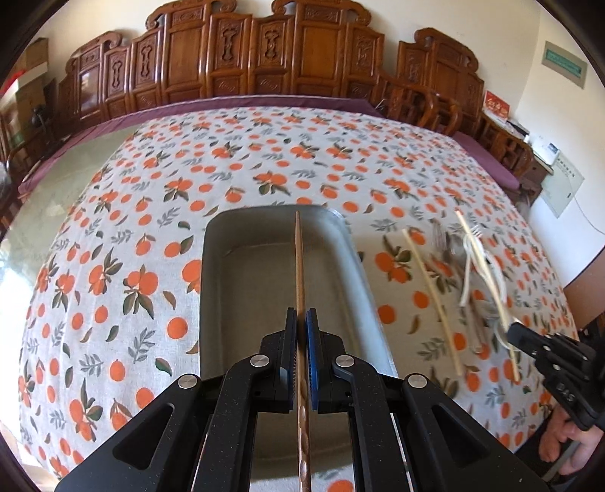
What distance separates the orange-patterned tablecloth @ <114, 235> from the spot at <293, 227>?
24.3 cm.
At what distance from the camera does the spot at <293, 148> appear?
38.5 cm.
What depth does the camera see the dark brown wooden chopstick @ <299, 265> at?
15.5 cm.
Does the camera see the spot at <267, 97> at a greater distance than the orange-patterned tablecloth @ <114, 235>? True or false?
True.
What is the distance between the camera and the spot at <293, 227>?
23.2 cm.
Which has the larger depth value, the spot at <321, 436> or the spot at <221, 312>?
The spot at <221, 312>.
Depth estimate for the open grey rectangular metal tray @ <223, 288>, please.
21.0 cm.
